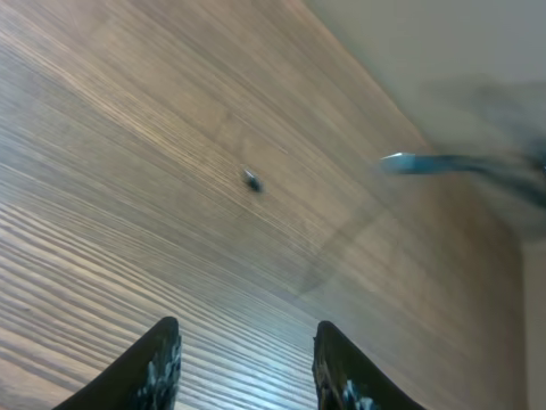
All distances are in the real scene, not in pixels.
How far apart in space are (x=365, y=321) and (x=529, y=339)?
0.653 m

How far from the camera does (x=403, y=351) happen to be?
1.974 feet

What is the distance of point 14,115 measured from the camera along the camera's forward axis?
30.1 centimetres

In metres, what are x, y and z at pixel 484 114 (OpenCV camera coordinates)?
(0.401, -0.173, 0.723)

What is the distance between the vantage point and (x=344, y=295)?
53.3cm

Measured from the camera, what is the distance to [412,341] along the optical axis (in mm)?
624

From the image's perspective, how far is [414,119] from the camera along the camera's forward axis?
77.5 centimetres

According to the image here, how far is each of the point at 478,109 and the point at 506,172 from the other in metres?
0.210

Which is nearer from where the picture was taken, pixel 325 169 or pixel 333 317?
pixel 333 317

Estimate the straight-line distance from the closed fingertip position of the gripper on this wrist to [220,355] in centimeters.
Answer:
32.1

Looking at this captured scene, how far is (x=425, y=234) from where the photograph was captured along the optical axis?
2.359 ft

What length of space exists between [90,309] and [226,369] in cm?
15.8

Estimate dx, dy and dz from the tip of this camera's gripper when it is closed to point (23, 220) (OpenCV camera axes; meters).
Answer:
(-0.200, -0.021, 0.196)

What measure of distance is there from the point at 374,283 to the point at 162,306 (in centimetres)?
35.4

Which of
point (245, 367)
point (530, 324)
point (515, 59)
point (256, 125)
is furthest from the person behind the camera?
point (530, 324)

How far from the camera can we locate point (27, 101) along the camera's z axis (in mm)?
310

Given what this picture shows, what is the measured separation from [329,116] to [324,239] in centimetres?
19.9

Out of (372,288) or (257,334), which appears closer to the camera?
(257,334)

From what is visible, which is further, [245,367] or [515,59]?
[515,59]

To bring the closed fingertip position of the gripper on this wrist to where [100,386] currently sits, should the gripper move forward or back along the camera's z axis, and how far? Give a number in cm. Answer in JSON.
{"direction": "back", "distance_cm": 3.7}

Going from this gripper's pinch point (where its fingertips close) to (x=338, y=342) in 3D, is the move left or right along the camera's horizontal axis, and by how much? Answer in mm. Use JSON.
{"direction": "right", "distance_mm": 20}

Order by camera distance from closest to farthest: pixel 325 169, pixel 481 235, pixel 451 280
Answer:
1. pixel 325 169
2. pixel 451 280
3. pixel 481 235

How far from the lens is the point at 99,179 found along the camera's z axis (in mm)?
338

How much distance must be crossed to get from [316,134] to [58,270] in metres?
0.394

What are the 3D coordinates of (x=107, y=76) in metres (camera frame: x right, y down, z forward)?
(-0.167, -0.129, 0.362)

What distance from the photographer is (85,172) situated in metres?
0.331

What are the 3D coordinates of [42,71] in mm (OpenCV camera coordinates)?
(-210, -122, 322)
